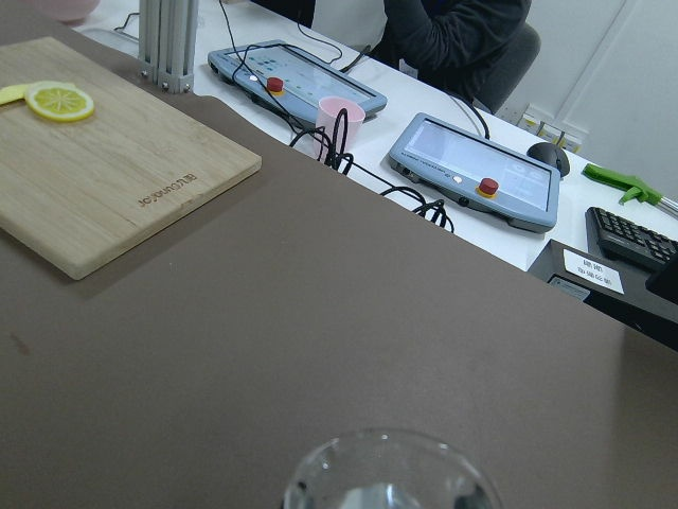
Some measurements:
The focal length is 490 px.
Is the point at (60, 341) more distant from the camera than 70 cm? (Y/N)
N
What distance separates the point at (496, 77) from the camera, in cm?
143.8 cm
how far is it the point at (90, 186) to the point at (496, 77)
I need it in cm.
129.6 cm
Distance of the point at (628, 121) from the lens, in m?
2.115 m
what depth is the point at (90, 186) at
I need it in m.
0.431 m
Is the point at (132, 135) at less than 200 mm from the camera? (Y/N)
N
